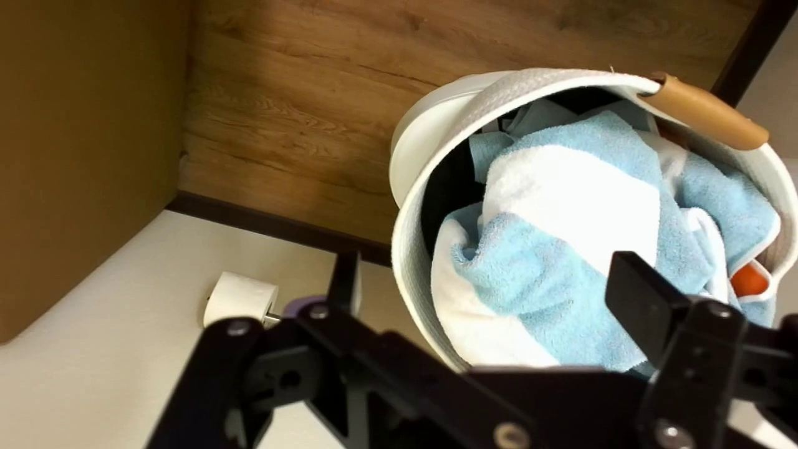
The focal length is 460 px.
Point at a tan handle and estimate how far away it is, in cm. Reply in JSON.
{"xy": [707, 111], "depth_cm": 40.9}
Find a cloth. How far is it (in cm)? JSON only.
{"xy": [570, 193], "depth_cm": 42.9}
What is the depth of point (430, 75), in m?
1.190
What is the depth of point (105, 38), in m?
0.787
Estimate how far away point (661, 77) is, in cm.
40.3
